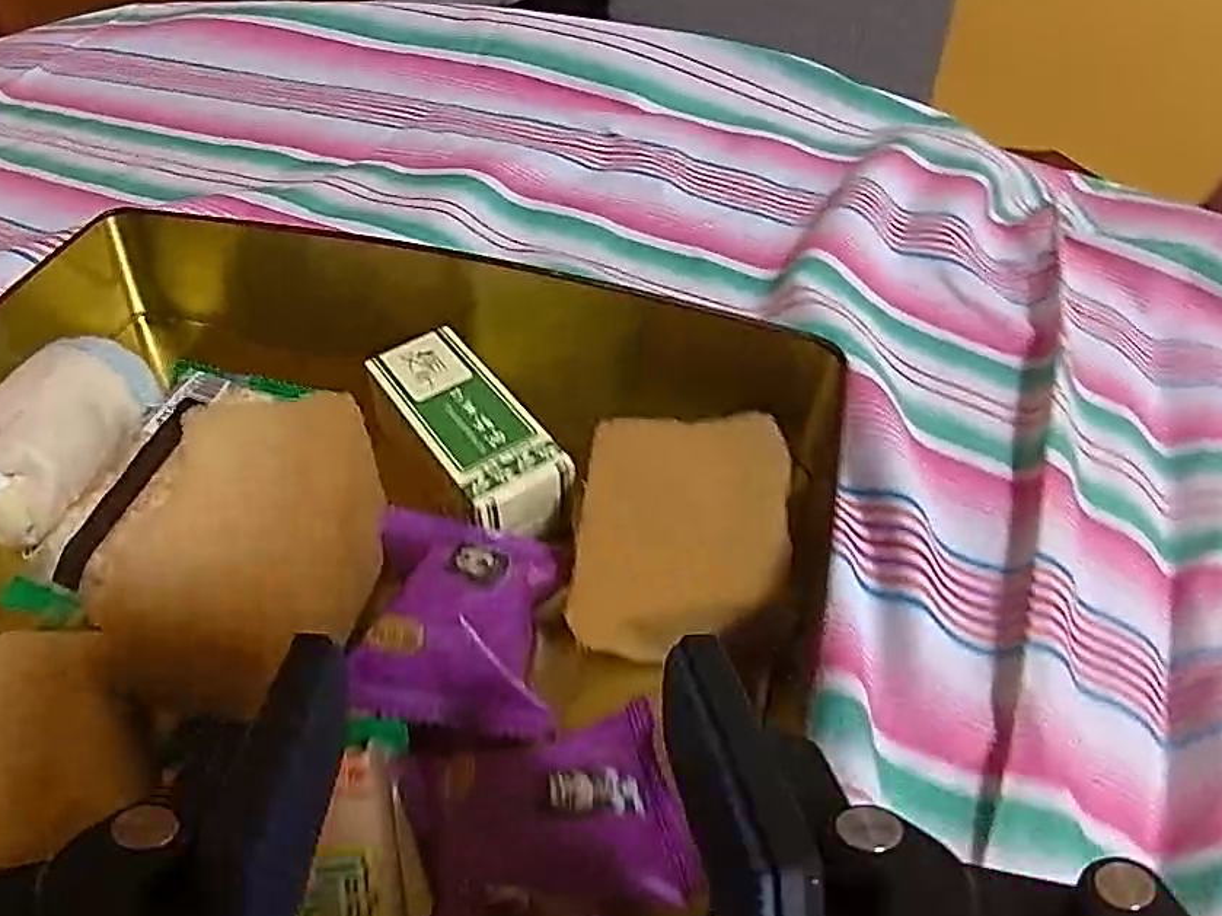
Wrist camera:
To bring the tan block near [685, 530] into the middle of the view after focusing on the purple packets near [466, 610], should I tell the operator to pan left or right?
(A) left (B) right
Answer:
(B)
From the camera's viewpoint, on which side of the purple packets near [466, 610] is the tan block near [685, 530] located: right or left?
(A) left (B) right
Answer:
(B)
